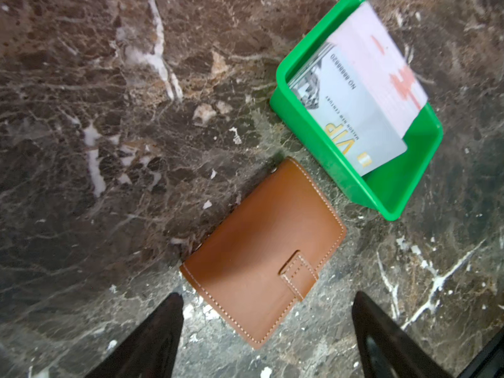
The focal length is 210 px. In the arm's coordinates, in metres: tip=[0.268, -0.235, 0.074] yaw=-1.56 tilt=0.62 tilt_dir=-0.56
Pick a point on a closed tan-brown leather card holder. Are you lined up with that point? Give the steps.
Closed tan-brown leather card holder: at (264, 252)
Spot straight below the gripper: (237, 269)
Gap right in the picture ≈ 0.019 m
Gap up in the picture ≈ 0.009 m
Picture right, in the arm's axes = (cos(yaw), sin(yaw)) = (cos(-1.56), sin(-1.56)) = (0.011, -1.000)
Picture up, in the arm's axes = (-sin(yaw), cos(yaw)) = (1.000, 0.011)
Move = gap right × picture right + gap up × picture up = 0.019 × (0.011, -1.000) + 0.009 × (1.000, 0.011) = (0.009, -0.019) m
Target = tip + move = (0.268, -0.235) + (0.009, -0.019) = (0.277, -0.254) m
Length of the move = √(0.009² + (-0.019)²) = 0.021 m
Lined up (within 0.02 m)? 0.021 ≥ 0.02, so no
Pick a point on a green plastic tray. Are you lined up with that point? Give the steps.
Green plastic tray: at (391, 193)
Spot straight below the gripper: (237, 269)
Gap right in the picture ≈ 0.122 m
Gap up in the picture ≈ 0.046 m
Picture right, in the arm's axes = (cos(yaw), sin(yaw)) = (cos(-1.56), sin(-1.56)) = (0.011, -1.000)
Picture up, in the arm's axes = (-sin(yaw), cos(yaw)) = (1.000, 0.011)
Move = gap right × picture right + gap up × picture up = 0.122 × (0.011, -1.000) + 0.046 × (1.000, 0.011) = (0.047, -0.121) m
Target = tip + move = (0.268, -0.235) + (0.047, -0.121) = (0.315, -0.356) m
Length of the move = √(0.047² + (-0.121)²) = 0.130 m
Lined up (within 0.02 m)? 0.130 ≥ 0.02, so no
